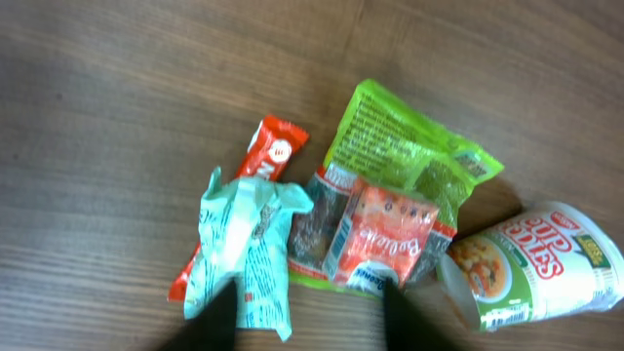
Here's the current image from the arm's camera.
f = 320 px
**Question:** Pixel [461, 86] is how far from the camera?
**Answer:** 24.9 cm.

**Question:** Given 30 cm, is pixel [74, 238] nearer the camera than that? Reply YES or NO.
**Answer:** YES.

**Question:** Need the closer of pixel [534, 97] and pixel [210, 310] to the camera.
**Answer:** Pixel [210, 310].

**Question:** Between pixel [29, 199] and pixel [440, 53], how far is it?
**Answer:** 29.6 cm.

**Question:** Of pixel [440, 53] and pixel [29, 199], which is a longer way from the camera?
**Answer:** Pixel [440, 53].

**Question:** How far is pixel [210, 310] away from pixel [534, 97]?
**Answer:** 30.9 cm.

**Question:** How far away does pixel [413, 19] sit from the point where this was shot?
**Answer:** 22.3 cm.

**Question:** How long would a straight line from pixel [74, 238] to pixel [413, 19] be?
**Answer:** 27.8 cm.

